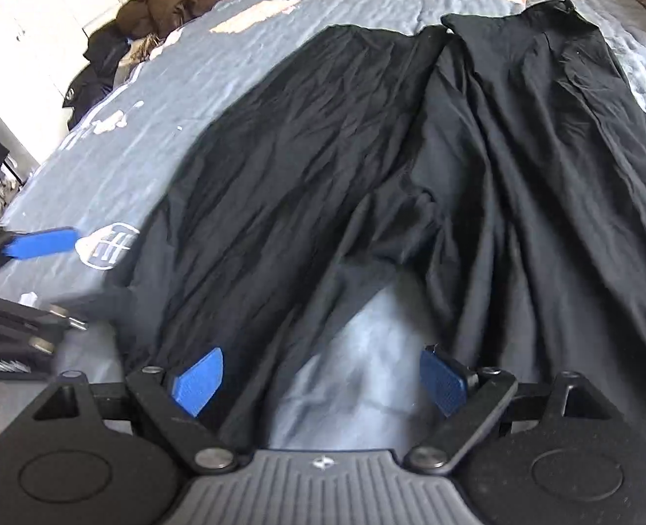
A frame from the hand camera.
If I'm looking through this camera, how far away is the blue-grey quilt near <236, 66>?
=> 500mm.
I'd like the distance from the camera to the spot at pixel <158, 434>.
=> 61mm.
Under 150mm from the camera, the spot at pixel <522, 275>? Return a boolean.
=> False
